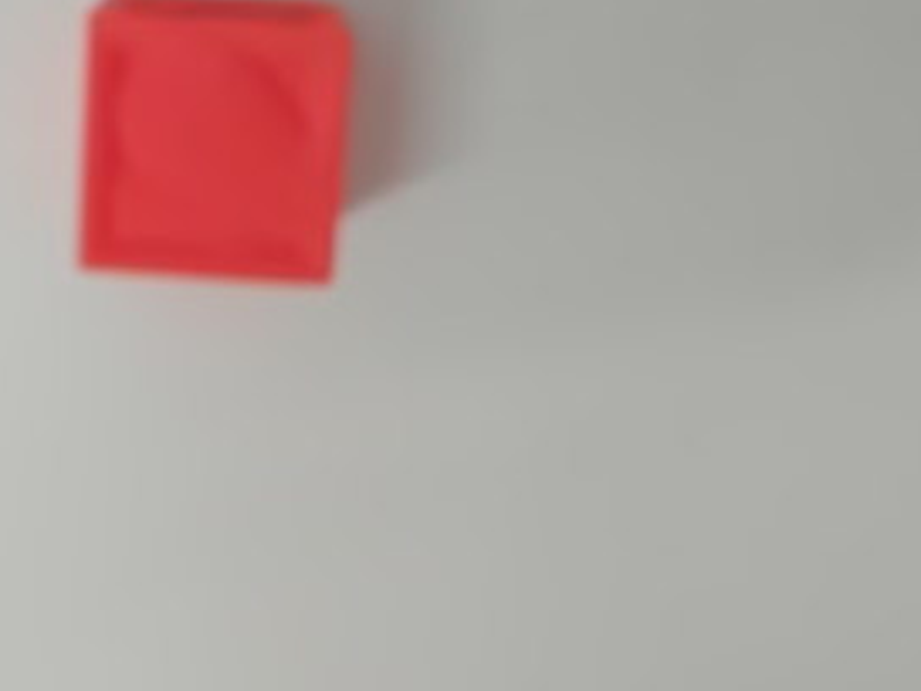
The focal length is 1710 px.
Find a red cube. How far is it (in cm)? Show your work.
Pixel: (215, 150)
Edge pixels: (89, 129), (342, 145)
Apparent span = sqrt((342 - 89)^2 + (145 - 129)^2) = 254 px
Physical span ≈ 5.3 cm
Depth = focal length * physical span / apparent span = 1710 * 5.3 / 254 = 35.7 cm
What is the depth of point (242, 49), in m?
0.35
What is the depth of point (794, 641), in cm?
44.1
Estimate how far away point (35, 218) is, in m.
0.41
